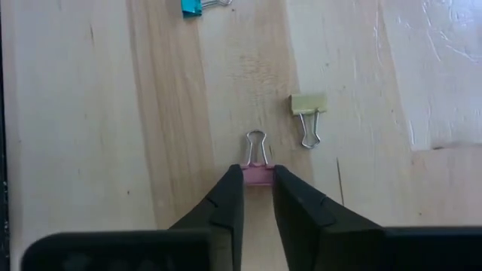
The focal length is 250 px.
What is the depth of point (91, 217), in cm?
10.5
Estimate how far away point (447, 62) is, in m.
0.108
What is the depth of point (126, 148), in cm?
10.7
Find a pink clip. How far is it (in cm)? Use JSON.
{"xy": [257, 170], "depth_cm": 10.4}
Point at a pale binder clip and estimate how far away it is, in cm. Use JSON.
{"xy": [309, 105], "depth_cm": 10.7}
